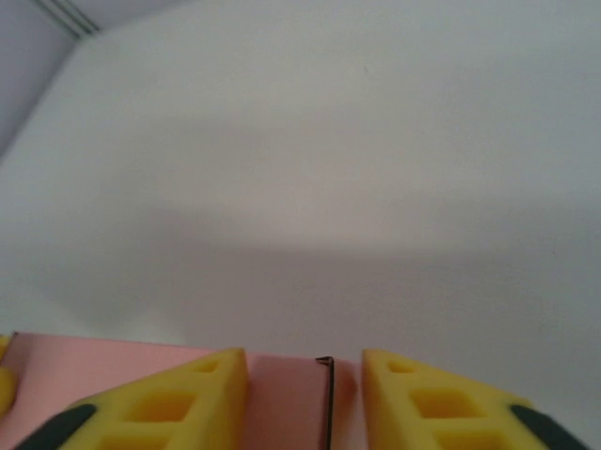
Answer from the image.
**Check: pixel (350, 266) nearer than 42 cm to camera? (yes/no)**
yes

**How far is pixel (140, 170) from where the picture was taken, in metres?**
0.356 m

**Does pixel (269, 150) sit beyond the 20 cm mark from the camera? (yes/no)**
yes

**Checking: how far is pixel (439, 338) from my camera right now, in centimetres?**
16.7 cm

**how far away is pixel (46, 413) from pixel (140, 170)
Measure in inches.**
10.7 in

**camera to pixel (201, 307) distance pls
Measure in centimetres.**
24.3 cm

